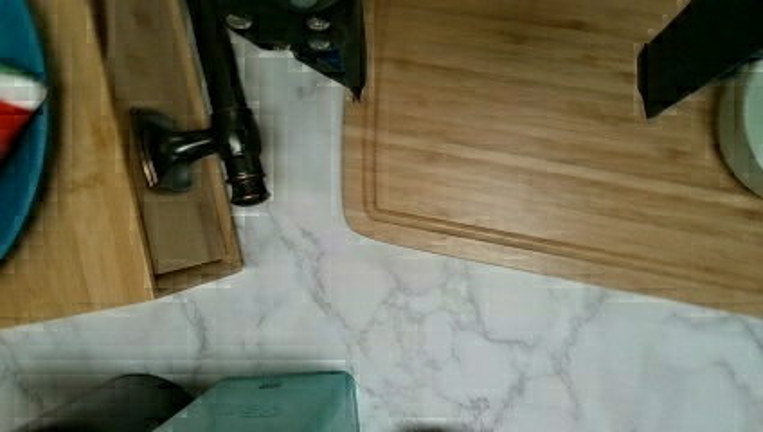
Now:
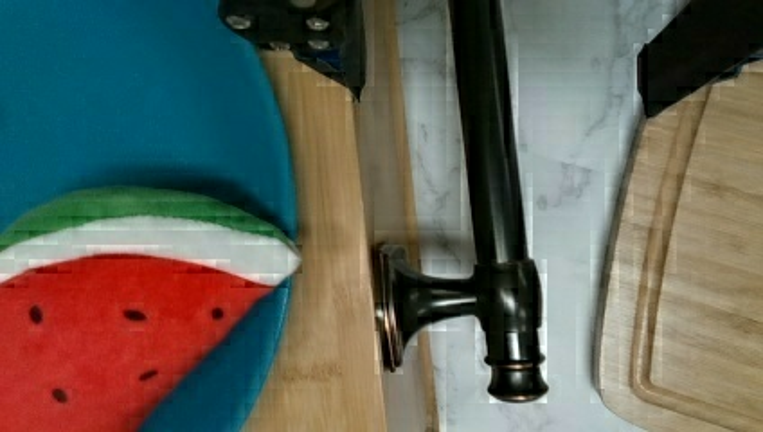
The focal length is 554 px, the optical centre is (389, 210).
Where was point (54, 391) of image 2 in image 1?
out of view
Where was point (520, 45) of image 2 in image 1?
out of view
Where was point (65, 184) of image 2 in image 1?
out of view
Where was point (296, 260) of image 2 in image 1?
[46, 93]
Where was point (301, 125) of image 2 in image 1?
[58, 19]
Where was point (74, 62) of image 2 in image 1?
out of view
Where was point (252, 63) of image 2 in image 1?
out of view
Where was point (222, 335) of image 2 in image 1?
[1, 143]
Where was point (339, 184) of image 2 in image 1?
[86, 55]
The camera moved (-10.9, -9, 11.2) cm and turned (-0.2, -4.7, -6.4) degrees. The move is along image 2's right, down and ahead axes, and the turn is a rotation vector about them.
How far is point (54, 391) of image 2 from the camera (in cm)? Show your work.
Match in image 1: out of view, so can't triangulate
Depth ≈ 15.2 cm
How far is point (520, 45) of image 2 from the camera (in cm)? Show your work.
Match in image 1: out of view, so can't triangulate
Depth ≈ 31.0 cm
